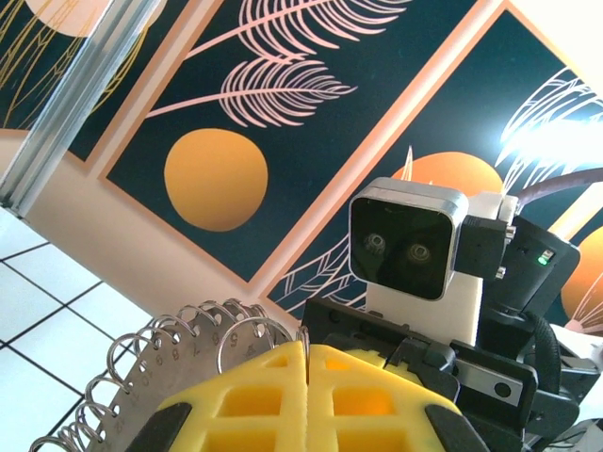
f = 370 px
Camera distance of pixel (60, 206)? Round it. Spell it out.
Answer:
sixty-five centimetres
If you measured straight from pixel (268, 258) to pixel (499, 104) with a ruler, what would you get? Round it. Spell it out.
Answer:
forty-six centimetres
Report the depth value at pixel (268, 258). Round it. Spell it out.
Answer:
sixty-seven centimetres
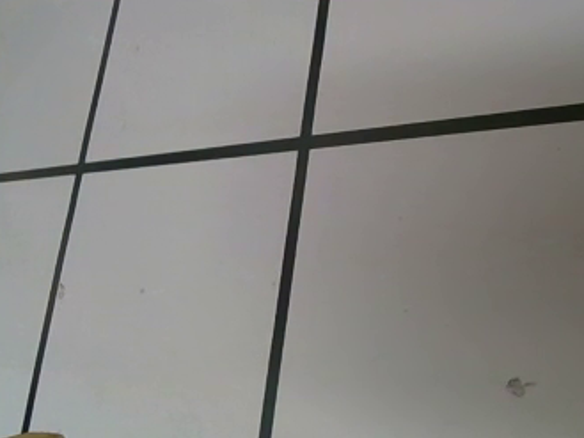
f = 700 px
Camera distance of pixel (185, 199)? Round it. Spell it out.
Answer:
twenty-two centimetres
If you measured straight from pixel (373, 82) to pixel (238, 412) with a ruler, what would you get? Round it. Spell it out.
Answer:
nine centimetres
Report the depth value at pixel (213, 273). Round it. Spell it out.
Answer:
twenty centimetres
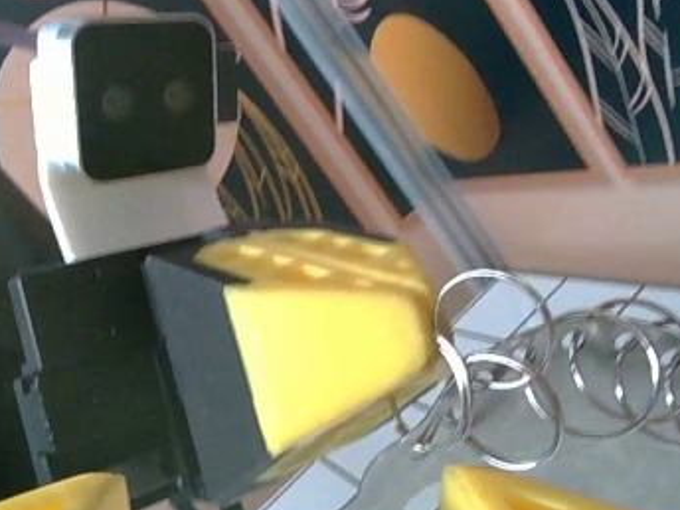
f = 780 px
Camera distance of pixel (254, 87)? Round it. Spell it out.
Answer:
eighty-five centimetres
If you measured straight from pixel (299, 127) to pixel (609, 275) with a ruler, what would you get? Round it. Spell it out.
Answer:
thirty-six centimetres
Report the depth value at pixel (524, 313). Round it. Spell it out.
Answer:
eighty-two centimetres
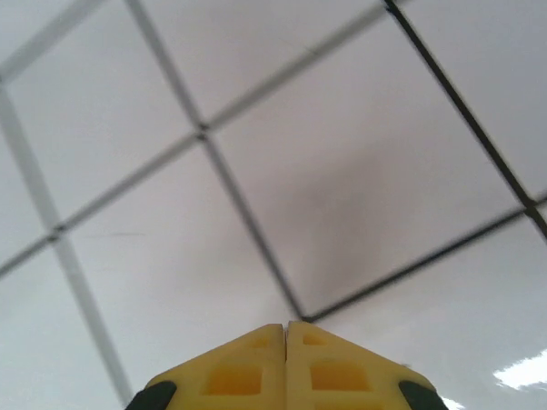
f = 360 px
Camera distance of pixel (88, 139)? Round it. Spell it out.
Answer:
nineteen centimetres
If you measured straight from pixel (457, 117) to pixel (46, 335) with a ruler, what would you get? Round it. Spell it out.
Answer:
twenty-three centimetres
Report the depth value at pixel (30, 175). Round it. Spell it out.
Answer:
twenty centimetres
